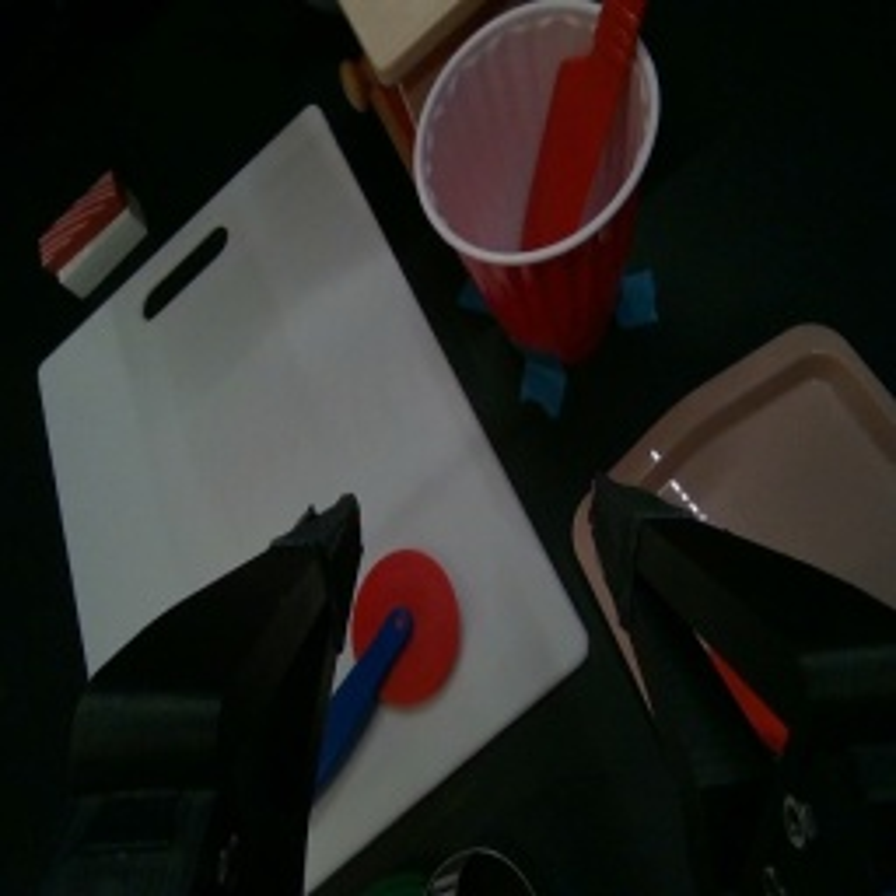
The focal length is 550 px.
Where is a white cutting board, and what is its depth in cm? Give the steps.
Location: (281, 386)
Opposite edges: (77, 615), (473, 413)
Size in pixels = √((473 - 77)² + (615 - 413)²) = 445 px
True size ≈ 28.2 cm
Depth = focal length × true size / size in pixels = 550 × 28.2 / 445 = 34.9 cm
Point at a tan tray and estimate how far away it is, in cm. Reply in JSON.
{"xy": [789, 456], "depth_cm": 25.4}
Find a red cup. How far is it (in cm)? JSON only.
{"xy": [530, 159], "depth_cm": 28.0}
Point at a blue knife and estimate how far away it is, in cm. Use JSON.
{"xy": [355, 715], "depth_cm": 26.7}
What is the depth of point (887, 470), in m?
0.241
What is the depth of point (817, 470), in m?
0.249
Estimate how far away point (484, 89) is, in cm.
25.1
